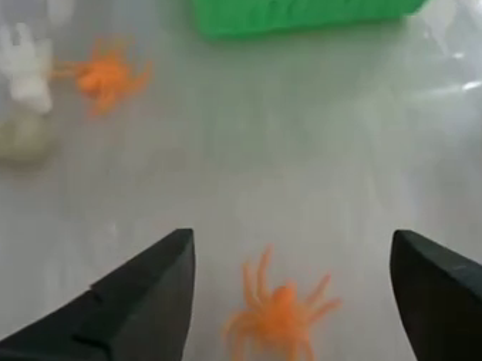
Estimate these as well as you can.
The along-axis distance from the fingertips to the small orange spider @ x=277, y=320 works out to 0.8 centimetres.
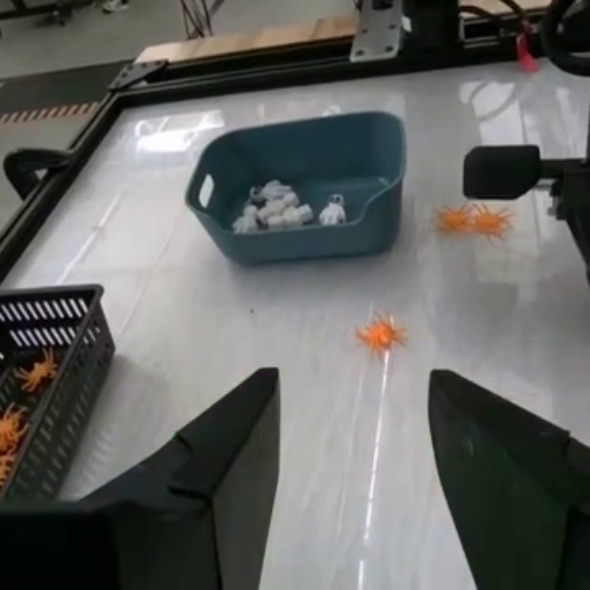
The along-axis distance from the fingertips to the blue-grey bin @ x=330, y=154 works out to 33.9 centimetres.
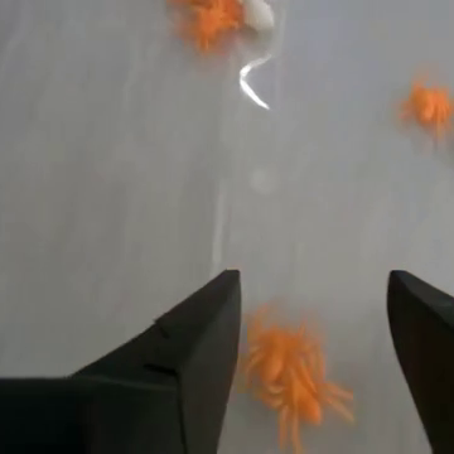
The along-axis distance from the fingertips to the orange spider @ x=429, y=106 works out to 8.5 centimetres.
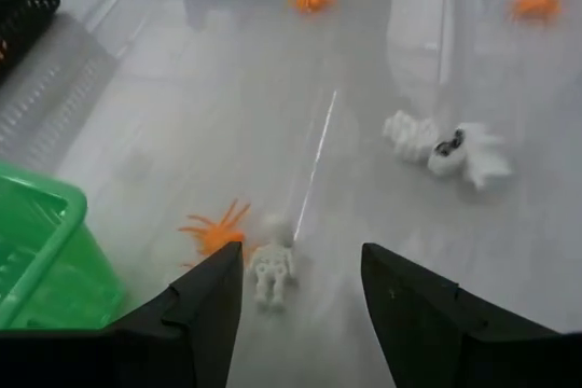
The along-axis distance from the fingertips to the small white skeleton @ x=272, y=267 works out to 1.6 centimetres.
